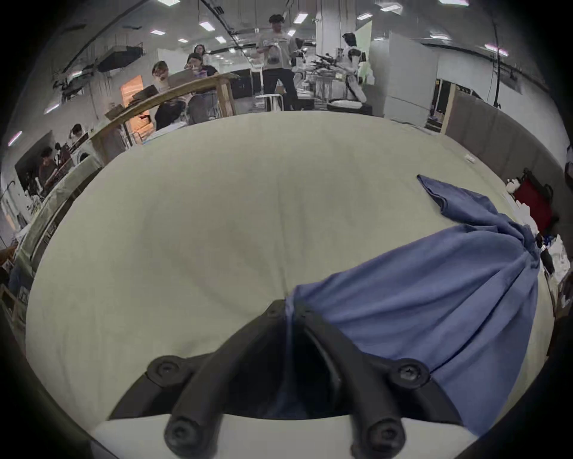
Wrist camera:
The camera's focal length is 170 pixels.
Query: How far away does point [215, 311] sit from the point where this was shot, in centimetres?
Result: 11.8
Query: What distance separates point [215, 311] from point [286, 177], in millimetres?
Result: 194
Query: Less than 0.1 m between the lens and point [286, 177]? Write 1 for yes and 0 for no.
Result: 0
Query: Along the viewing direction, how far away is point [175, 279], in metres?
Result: 0.135
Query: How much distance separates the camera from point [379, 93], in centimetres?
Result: 201.9
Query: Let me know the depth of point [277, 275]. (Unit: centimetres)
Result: 14.0
